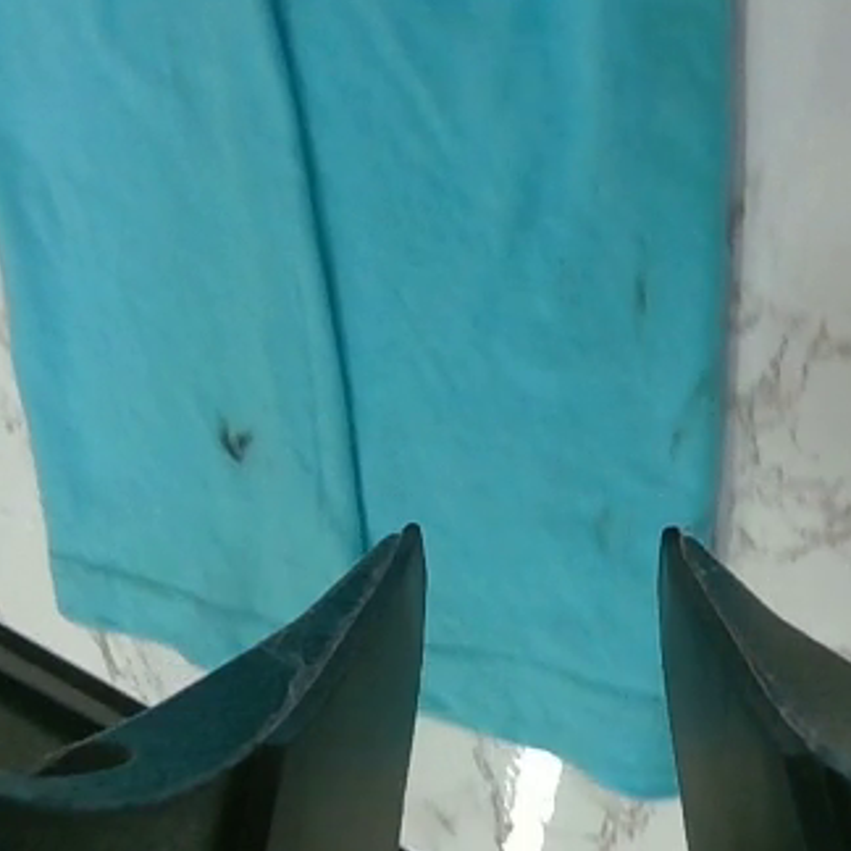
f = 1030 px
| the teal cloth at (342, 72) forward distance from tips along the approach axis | 11 centimeters. |
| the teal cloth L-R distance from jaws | Left by 4 centimeters. |
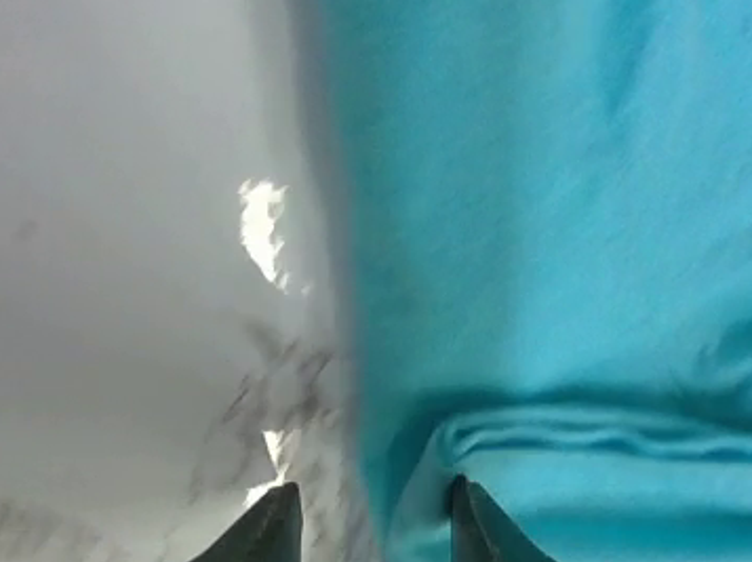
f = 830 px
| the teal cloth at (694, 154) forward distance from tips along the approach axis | 5 centimeters. |
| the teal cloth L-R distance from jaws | Right by 6 centimeters. |
